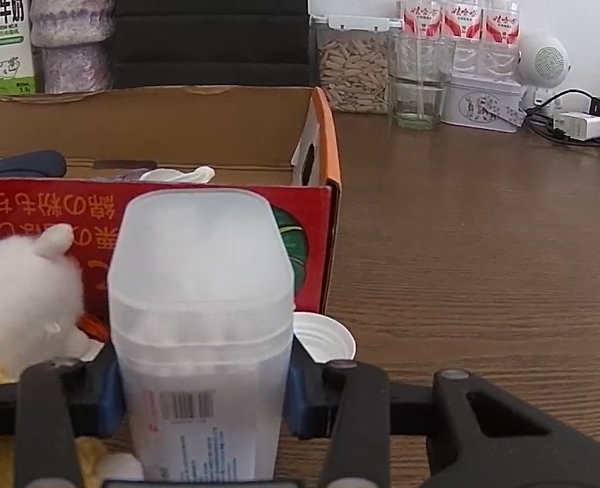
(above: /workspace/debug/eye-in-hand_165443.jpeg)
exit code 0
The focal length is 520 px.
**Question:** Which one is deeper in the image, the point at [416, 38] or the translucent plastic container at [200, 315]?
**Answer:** point at [416, 38]

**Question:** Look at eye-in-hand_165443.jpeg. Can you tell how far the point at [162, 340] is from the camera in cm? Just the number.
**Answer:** 9.4

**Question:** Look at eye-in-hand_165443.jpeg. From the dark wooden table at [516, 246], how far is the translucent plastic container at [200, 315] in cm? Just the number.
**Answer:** 28.4

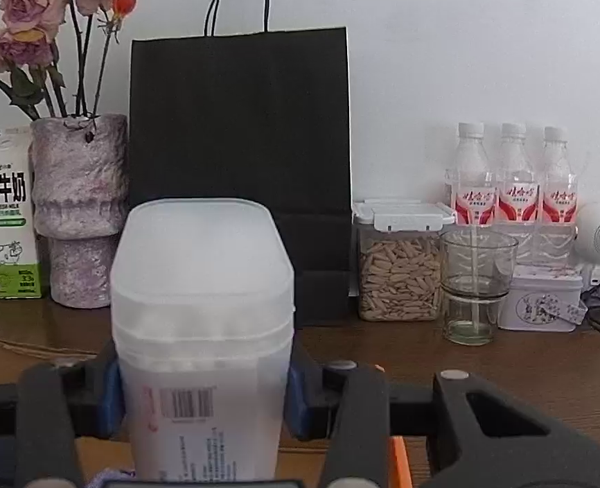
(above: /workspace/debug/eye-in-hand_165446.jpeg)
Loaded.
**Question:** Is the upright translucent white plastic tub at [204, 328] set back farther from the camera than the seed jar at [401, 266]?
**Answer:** no

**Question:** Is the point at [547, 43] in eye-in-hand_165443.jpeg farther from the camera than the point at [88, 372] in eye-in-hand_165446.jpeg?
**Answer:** yes

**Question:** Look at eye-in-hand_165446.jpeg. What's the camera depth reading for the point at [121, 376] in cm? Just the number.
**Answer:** 10.2

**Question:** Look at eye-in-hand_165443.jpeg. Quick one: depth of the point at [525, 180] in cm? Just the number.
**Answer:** 44.8

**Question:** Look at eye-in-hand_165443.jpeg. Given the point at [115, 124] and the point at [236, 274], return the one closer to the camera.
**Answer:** point at [236, 274]

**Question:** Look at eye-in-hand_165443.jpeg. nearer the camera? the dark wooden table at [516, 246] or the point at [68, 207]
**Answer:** point at [68, 207]

